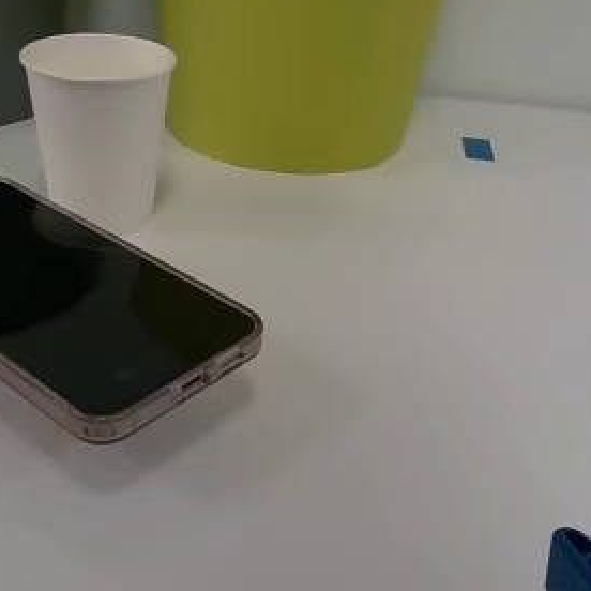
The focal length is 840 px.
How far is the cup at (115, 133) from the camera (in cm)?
39.1
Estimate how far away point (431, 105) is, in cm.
62.1
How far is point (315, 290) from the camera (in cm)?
38.8
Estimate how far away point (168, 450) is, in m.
0.290
